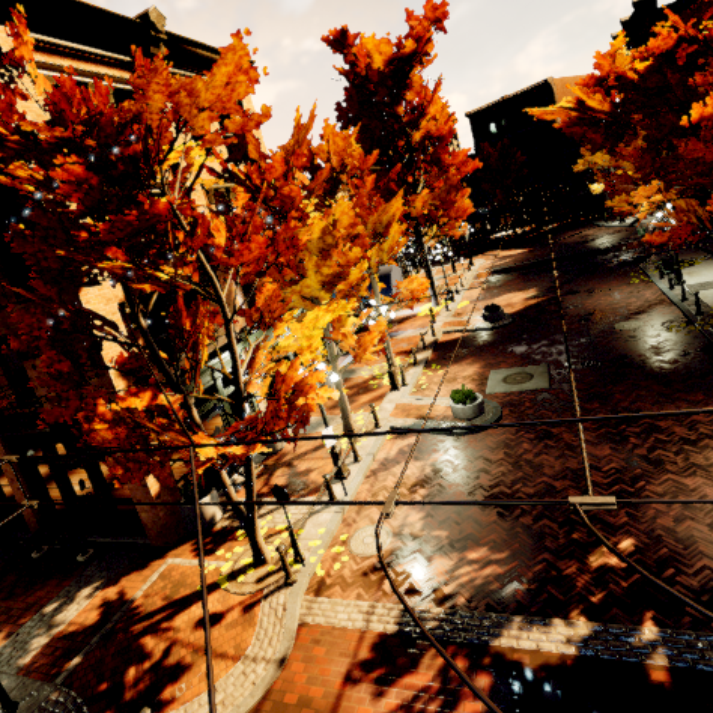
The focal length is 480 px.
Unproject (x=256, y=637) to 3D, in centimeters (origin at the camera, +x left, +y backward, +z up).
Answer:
(191, -955, -525)

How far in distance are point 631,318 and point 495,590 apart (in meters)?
15.1

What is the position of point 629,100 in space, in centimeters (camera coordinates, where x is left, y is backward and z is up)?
(-905, -1565, 858)

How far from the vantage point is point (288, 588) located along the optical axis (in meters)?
10.4

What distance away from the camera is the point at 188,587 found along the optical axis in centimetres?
1126

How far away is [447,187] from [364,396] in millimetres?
13452

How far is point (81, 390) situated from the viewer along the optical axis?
866cm

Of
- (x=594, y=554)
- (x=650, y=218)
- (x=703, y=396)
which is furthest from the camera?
(x=650, y=218)

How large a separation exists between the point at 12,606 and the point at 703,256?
31565 mm

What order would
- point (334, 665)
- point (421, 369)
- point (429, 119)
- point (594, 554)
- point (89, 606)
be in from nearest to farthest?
point (334, 665), point (594, 554), point (89, 606), point (421, 369), point (429, 119)

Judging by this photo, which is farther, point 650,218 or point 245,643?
point 650,218

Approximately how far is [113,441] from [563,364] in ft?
48.0

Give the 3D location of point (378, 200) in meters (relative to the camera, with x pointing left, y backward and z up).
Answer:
(-0.93, -20.42, 6.83)

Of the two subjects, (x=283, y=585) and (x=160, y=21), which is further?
(x=160, y=21)

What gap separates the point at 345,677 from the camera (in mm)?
8348

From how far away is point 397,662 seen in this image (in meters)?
8.36

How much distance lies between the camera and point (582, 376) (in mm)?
16258

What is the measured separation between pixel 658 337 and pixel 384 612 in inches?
559

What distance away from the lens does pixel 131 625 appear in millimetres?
10601

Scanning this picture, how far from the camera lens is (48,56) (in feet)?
36.3

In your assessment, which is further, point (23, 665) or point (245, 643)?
point (23, 665)

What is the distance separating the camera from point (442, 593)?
372 inches

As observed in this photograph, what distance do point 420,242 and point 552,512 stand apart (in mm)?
20559
